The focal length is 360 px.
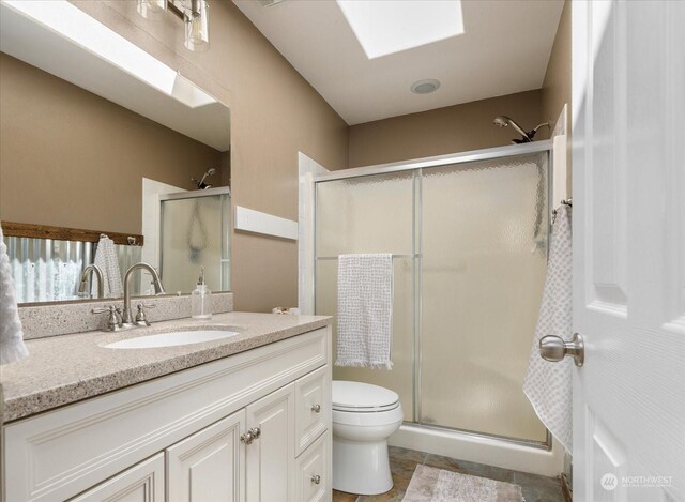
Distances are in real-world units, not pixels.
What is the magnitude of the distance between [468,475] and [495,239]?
1.28m

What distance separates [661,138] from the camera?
39cm

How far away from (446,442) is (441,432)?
56 millimetres

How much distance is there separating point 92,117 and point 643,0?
1.46m

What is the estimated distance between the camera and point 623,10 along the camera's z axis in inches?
19.9

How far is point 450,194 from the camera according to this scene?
2.19 metres

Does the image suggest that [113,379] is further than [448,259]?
No

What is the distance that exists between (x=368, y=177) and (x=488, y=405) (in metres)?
1.57

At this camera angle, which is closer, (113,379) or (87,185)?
(113,379)

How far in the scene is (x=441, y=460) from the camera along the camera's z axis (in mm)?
2043

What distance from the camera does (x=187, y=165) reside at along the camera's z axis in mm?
1599

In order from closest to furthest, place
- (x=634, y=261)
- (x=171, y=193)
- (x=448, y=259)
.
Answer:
(x=634, y=261), (x=171, y=193), (x=448, y=259)

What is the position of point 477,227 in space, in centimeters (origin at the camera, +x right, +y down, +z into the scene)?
(79, -14, 212)

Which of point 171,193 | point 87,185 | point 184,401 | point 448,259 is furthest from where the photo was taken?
point 448,259

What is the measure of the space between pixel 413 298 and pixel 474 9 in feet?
5.31

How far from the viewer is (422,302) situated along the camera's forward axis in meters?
2.23

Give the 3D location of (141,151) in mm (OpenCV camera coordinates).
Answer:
(-778, -386, 1397)

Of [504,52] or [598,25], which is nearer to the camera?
[598,25]

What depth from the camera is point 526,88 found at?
2.65 m

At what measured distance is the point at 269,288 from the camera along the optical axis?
6.78 ft

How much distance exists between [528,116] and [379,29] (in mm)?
1360

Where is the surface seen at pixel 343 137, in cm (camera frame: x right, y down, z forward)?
(0, -100, 317)

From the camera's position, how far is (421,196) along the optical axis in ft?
7.39
